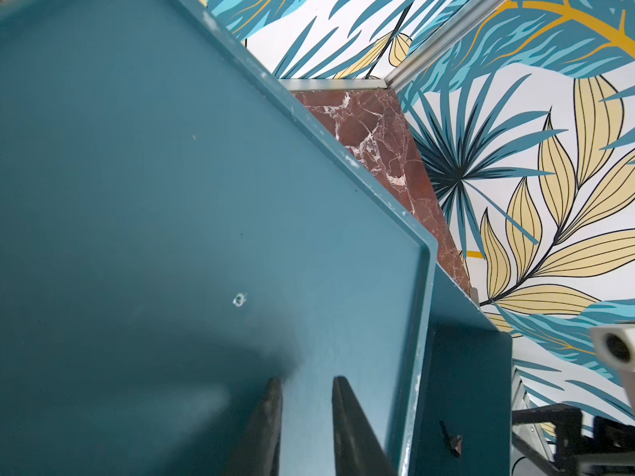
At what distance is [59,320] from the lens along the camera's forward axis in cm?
6.5

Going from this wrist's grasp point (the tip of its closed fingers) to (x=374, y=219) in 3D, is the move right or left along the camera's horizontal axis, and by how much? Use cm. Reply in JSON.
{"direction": "right", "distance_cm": 3.6}

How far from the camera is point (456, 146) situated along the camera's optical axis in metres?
0.638

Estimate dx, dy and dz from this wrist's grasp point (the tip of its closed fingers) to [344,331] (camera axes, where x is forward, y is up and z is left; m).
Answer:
(0.024, 0.011, -0.016)

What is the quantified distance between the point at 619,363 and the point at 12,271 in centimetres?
38.4

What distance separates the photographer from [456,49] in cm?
57.9

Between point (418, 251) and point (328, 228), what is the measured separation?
0.070 meters

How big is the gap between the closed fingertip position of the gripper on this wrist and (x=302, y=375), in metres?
0.007

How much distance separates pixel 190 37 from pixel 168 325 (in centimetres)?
10.5

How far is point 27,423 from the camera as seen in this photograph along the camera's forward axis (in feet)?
0.190

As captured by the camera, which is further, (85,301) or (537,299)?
(537,299)

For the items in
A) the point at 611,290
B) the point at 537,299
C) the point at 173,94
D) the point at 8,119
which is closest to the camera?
the point at 8,119

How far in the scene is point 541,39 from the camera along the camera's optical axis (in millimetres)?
488

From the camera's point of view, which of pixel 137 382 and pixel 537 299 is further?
pixel 537 299

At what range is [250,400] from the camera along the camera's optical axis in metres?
0.089

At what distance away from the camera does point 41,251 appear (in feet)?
0.219

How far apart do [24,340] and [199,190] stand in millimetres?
59

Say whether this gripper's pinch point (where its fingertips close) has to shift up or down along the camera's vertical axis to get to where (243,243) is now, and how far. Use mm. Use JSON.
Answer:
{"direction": "up", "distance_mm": 48}

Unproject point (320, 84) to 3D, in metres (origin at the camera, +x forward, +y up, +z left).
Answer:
(0.512, 0.276, -0.004)

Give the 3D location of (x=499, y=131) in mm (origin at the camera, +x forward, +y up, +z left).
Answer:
(570, 207, -377)

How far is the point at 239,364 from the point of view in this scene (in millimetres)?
89

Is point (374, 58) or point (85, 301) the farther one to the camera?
point (374, 58)

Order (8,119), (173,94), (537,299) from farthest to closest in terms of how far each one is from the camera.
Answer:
(537,299), (173,94), (8,119)

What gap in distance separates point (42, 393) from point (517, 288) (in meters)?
0.788

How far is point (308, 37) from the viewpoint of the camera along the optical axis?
405 mm

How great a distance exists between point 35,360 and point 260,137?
0.098 m

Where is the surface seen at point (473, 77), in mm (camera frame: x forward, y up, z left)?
(574, 317, -326)
